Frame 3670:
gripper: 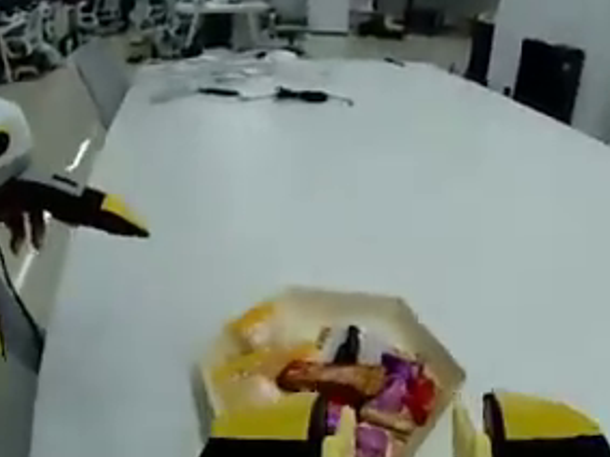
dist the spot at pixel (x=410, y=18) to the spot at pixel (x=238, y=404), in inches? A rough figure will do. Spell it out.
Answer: two hundred forty-two inches
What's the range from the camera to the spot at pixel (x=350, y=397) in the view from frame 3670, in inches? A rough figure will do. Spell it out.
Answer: thirteen inches
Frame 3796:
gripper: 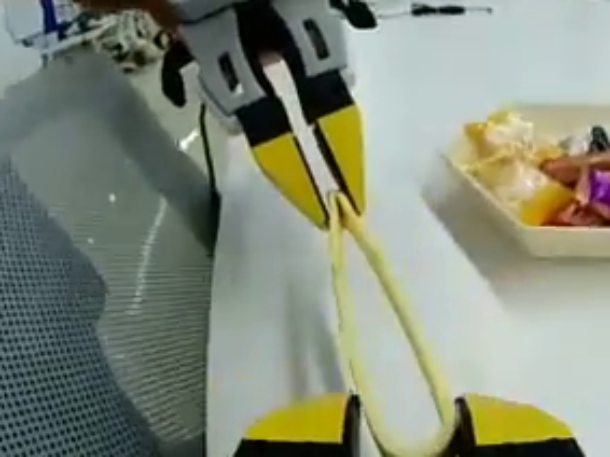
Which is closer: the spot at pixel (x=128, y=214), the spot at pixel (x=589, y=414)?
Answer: the spot at pixel (x=589, y=414)
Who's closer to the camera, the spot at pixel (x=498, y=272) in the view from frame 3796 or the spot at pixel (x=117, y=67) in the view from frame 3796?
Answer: the spot at pixel (x=498, y=272) in the view from frame 3796
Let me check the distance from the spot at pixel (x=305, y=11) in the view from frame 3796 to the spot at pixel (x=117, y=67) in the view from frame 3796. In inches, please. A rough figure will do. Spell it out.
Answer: eight inches
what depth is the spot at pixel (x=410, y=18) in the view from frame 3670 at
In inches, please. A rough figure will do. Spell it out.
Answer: two hundred eighteen inches
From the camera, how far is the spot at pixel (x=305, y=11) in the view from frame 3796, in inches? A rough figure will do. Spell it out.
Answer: nine inches
